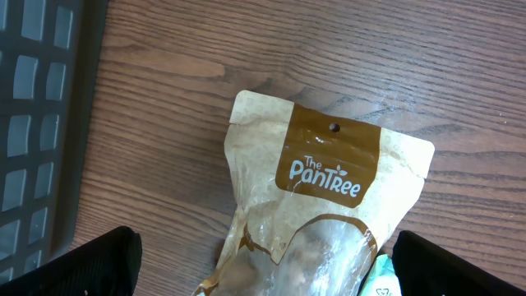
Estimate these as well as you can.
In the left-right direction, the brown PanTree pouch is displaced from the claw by 1.8 inches to the right.
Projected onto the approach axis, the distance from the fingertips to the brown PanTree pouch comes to 3.4 inches.
